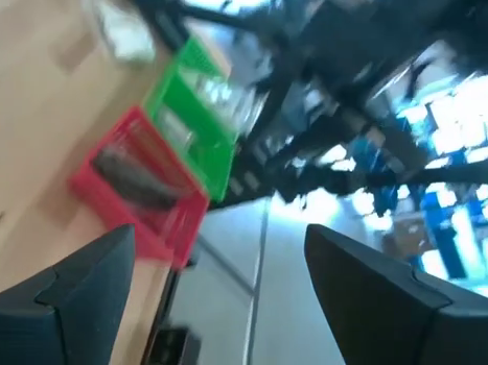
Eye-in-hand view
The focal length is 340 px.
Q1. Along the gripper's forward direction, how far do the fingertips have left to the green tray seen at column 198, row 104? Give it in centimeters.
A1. Estimated 40 centimeters.

